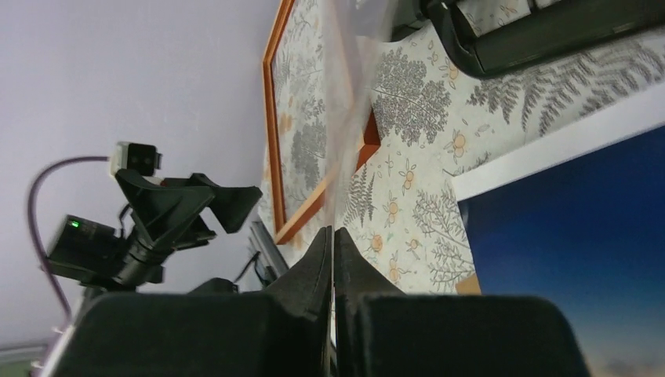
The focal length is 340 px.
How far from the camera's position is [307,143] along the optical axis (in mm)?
530

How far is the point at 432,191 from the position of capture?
270 millimetres

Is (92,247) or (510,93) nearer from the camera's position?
(510,93)

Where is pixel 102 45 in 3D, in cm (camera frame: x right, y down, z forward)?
(-45.1, -28.2, 64.7)

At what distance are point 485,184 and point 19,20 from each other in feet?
2.656

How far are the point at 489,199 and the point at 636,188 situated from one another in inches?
2.88

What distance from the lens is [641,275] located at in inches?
5.63

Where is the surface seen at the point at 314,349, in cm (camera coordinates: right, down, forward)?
(-0.3, 2.4, 5.2)

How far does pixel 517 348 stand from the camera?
0.098 ft

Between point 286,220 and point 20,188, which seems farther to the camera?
point 20,188

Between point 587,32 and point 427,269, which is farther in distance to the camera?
point 427,269

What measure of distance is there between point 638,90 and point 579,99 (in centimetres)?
2.5

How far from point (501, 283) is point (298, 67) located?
49.6 cm

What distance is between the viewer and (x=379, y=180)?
33.9cm

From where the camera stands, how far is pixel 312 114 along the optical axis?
20.36 inches

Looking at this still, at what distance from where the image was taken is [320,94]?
1.610 ft

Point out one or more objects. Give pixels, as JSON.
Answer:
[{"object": "thin clear sheet", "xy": [357, 79]}]

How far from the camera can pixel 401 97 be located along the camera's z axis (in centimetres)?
31.2
